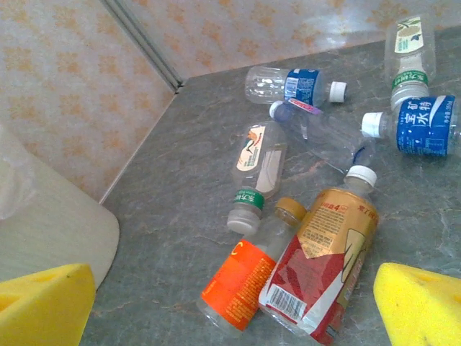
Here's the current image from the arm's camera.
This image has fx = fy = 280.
The sideways direction that takes the gripper away from the green-banded bottle at (256, 169) is left.
Looking at the image, the green-banded bottle at (256, 169) is positioned relative to the orange-labelled bottle at (241, 285) in this vertical direction: up.
To get to the spot where the red-and-gold bottle at (324, 270) is, the orange-labelled bottle at (241, 285) should go, by the camera's axes, 7.2 centimeters right, 2.7 centimeters up and 3.7 centimeters back.
Judged by distance to the camera, the red-and-gold bottle at (324, 270) versus the green-banded bottle at (256, 169) is closer.
